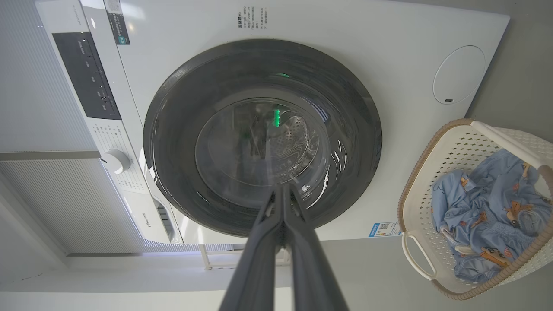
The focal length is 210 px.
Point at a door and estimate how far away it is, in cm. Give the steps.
Position in the image: (181, 129)
Opposite edges: (145, 150), (380, 121)
Size in the image = sqrt((380 - 145)^2 + (150 - 121)^2) = 237 px
Real size ≈ 41.5 cm
Depth = focal length * real size / size in the image = 210 * 41.5 / 237 = 36.8 cm
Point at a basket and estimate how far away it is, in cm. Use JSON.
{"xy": [432, 173], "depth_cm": 40.6}
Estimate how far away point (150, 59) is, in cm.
33.4
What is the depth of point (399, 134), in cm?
42.2
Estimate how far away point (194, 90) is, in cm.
32.1
